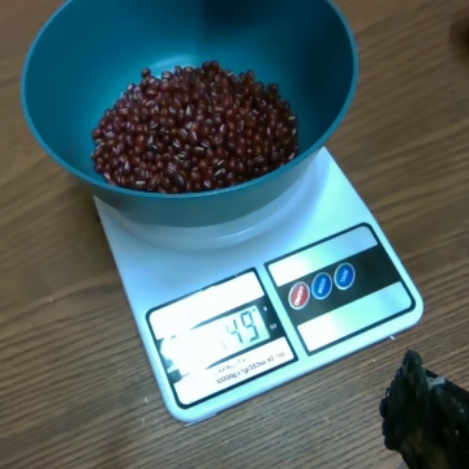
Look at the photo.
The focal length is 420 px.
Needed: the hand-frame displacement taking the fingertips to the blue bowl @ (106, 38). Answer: Looks like 5.5 cm left, 6.7 cm up and 21.7 cm forward.
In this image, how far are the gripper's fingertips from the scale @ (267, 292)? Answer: The gap is 14.8 cm.
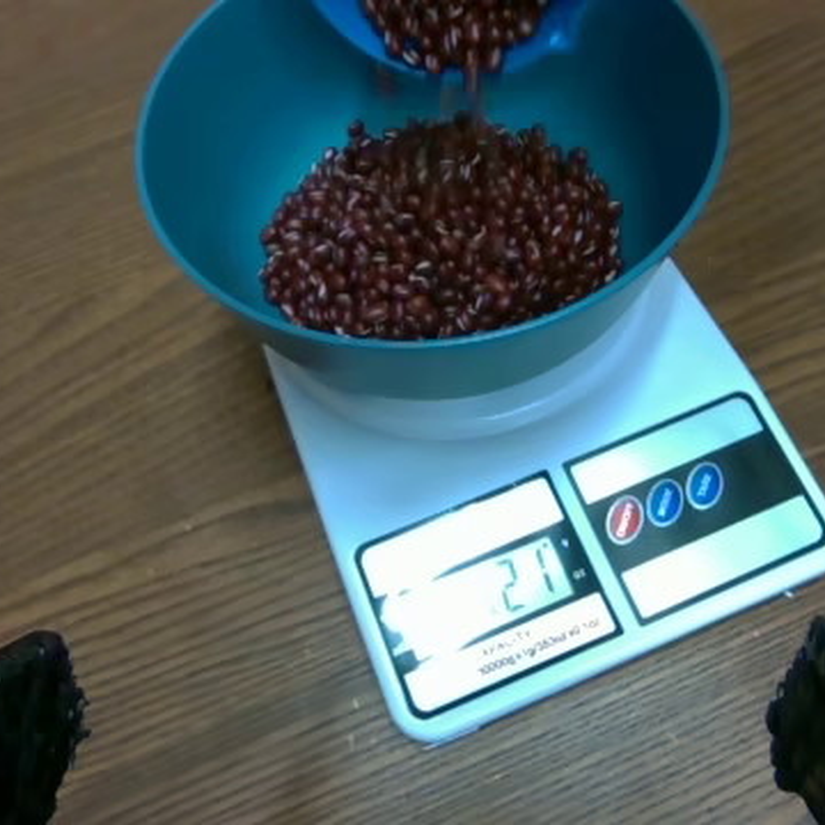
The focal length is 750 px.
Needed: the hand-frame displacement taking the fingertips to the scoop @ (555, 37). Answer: Looks like 3.8 cm right, 7.6 cm up and 21.0 cm forward.
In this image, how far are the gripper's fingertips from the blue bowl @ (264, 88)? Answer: The gap is 22.8 cm.
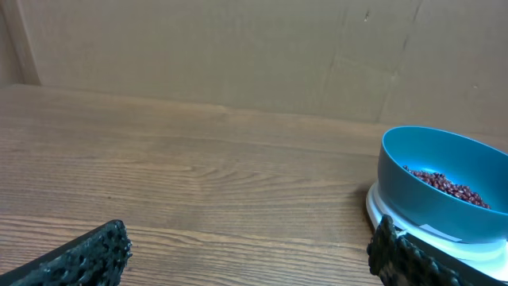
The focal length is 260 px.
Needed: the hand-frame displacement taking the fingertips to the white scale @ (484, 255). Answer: Looks like 23.9 cm right, 14.9 cm down and 11.7 cm forward.
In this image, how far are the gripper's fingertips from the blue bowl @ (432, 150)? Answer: The gap is 37.0 cm.
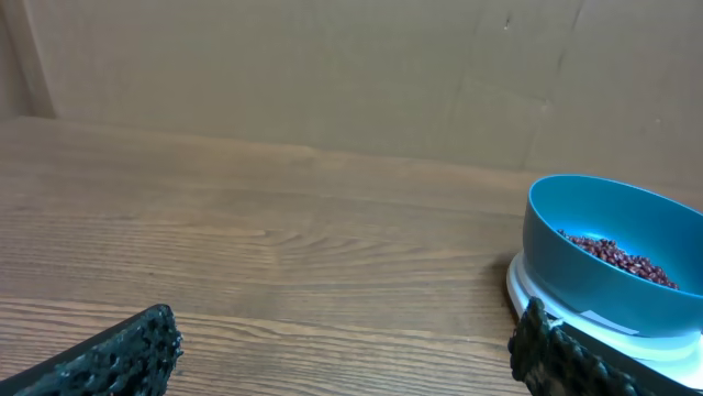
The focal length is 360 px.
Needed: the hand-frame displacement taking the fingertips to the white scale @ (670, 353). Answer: Looks like 23.9 cm right, 14.9 cm down and 11.8 cm forward.
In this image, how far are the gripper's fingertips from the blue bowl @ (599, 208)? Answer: The gap is 37.0 cm.
